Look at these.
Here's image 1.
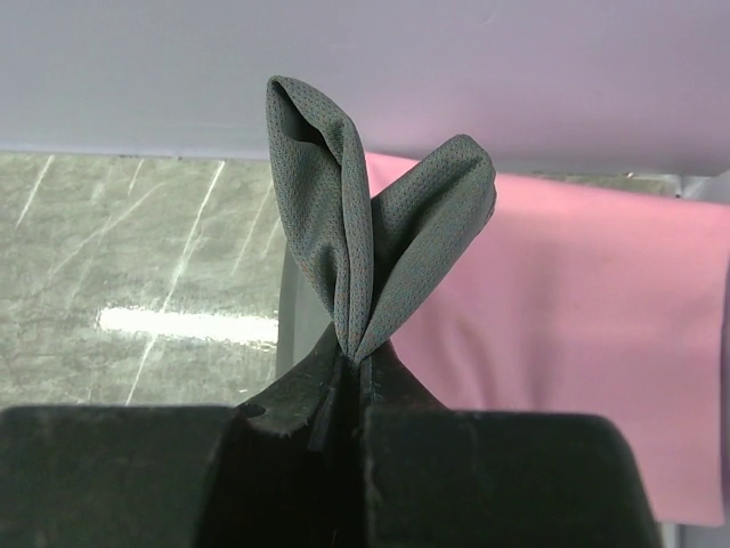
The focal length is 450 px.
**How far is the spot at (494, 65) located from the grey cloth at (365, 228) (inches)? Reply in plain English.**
The straight-line distance between the spot at (494, 65) and the grey cloth at (365, 228) is 5.5 inches.

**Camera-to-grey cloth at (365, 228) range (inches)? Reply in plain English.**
The camera is separated from the grey cloth at (365, 228) by 4.4 inches.

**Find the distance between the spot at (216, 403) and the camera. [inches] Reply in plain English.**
Along the camera's viewing axis, the spot at (216, 403) is 12.7 inches out.

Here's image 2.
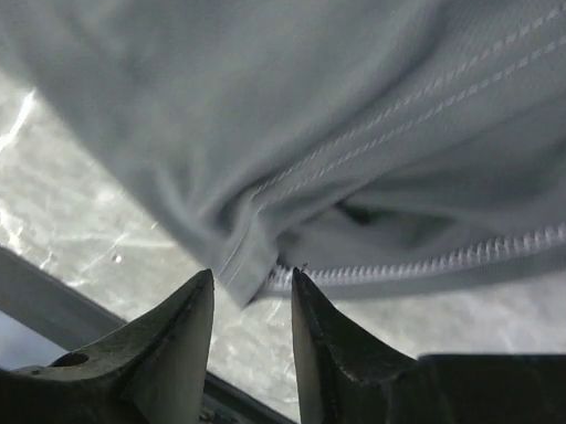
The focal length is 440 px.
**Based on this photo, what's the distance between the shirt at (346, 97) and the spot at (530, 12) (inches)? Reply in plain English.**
The distance of the shirt at (346, 97) from the spot at (530, 12) is about 1.9 inches.

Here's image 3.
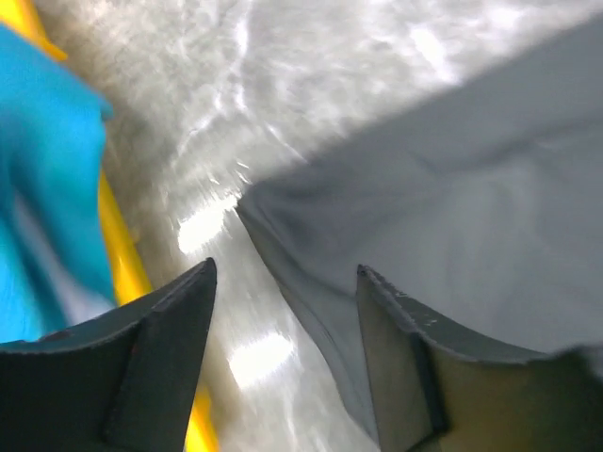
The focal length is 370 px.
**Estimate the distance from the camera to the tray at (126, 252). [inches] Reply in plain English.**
The tray at (126, 252) lies at roughly 8.2 inches from the camera.

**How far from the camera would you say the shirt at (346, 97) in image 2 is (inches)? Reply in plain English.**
The camera depth at the shirt at (346, 97) in image 2 is 5.0 inches.

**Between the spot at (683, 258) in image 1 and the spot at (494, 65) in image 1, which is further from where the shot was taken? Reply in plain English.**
Between the spot at (494, 65) in image 1 and the spot at (683, 258) in image 1, the greater distance from the camera belongs to the spot at (683, 258) in image 1.

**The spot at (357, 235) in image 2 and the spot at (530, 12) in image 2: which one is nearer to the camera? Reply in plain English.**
Of the spot at (357, 235) in image 2 and the spot at (530, 12) in image 2, the one in front from the camera's view is the spot at (530, 12) in image 2.

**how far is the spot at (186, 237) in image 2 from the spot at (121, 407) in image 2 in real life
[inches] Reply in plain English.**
The vector from the spot at (121, 407) in image 2 to the spot at (186, 237) in image 2 has a length of 5.7 inches.

